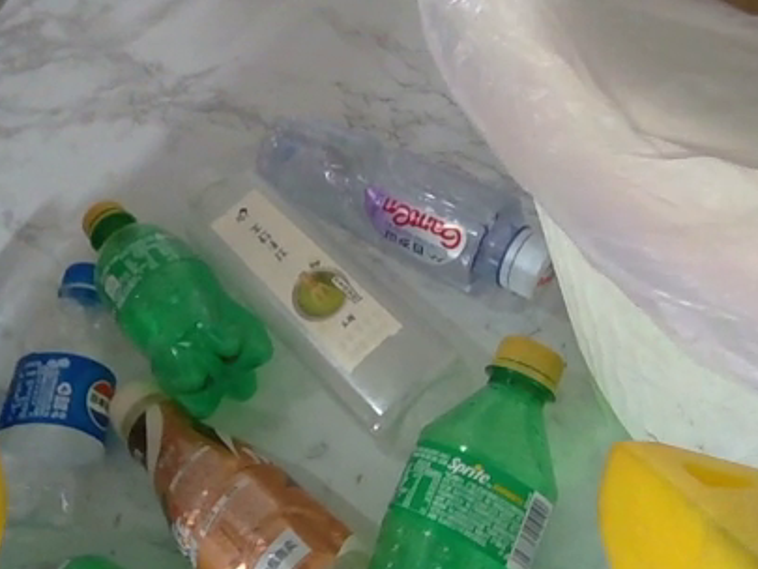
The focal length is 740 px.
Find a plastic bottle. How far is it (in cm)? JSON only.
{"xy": [429, 214], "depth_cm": 37.1}
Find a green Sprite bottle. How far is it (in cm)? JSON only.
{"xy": [204, 341], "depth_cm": 37.5}
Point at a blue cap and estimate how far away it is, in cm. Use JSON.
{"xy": [79, 281], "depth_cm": 44.9}
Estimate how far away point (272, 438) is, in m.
0.39
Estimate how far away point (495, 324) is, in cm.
38.4
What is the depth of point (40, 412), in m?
0.38
